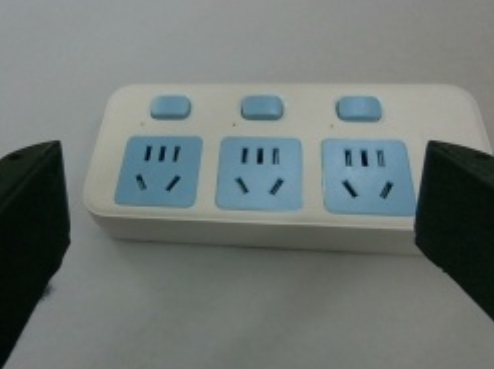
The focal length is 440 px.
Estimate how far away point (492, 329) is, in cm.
16.4
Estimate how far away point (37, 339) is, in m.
0.179
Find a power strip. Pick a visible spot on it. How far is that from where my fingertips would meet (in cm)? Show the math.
Where the fingertips would meet: at (246, 161), depth ≈ 11.4 cm
Power strip: at (241, 165), depth ≈ 18.4 cm
Forward = object depth - fingertip depth = 18.4 - 11.4 = 7.0 cm
Right of the fingertips ≈ 0.4 cm
Down from the fingertips ≈ 0.6 cm
Distance = sqrt(forward^2 + right^2 + down^2) = sqrt(7.0^2 + 0.4^2 + 0.6^2) = 7.0 cm
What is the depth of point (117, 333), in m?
0.177
